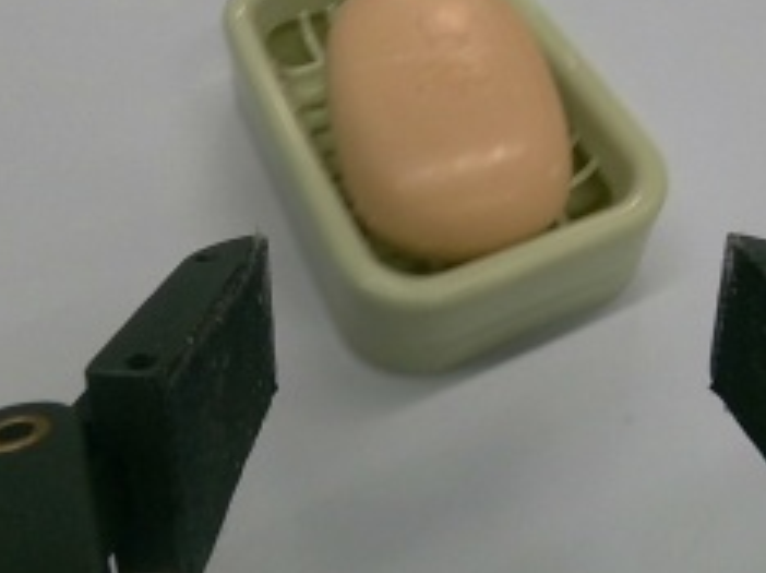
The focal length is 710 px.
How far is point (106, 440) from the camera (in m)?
0.066
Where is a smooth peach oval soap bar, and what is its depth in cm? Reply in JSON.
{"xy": [450, 129], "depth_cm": 16.4}
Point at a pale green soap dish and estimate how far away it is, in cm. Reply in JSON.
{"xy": [420, 315], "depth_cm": 15.3}
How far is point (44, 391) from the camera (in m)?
0.166
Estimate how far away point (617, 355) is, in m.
0.177
